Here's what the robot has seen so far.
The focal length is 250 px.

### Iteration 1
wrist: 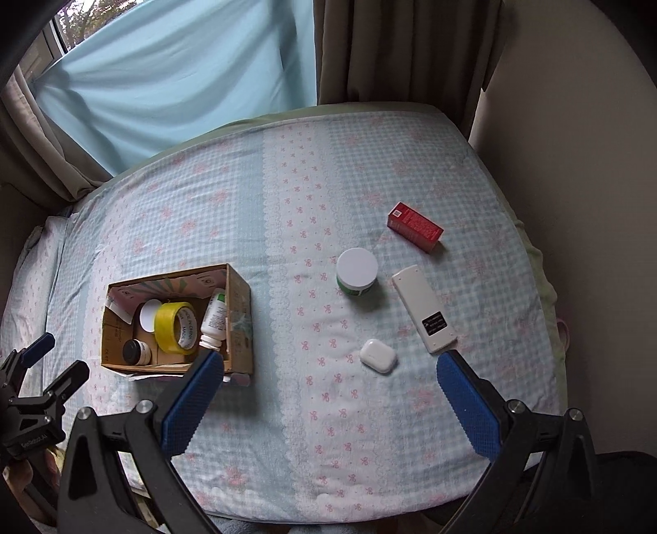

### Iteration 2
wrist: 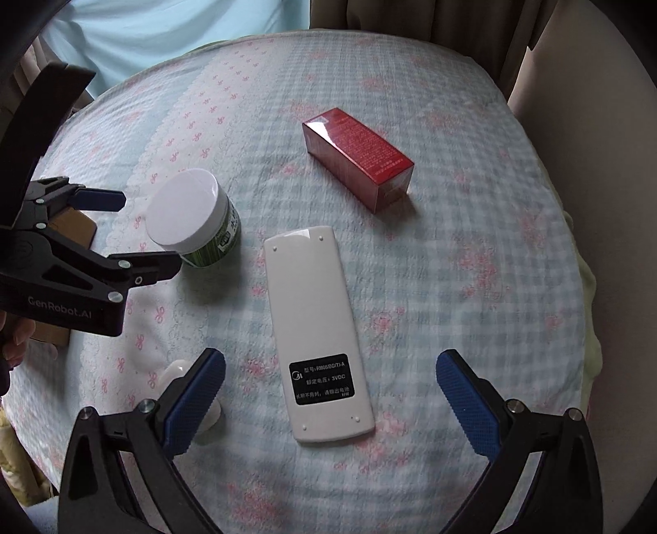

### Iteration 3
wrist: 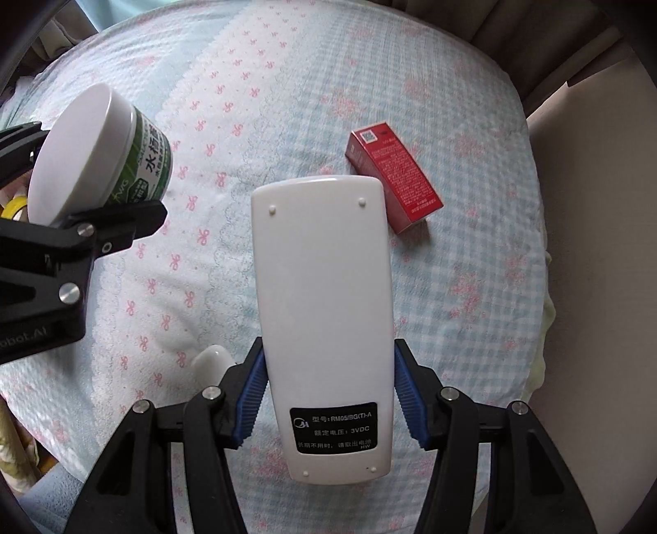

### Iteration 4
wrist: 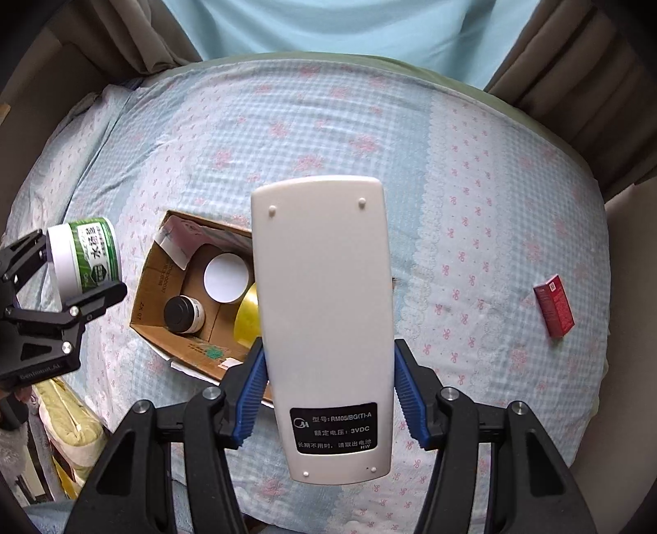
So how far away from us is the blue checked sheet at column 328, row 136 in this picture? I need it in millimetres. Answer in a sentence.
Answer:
The blue checked sheet at column 328, row 136 sits about 410 mm away.
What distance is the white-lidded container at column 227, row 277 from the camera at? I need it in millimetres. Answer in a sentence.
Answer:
That's 332 mm.
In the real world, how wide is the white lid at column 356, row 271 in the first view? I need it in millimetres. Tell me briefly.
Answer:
About 68 mm.
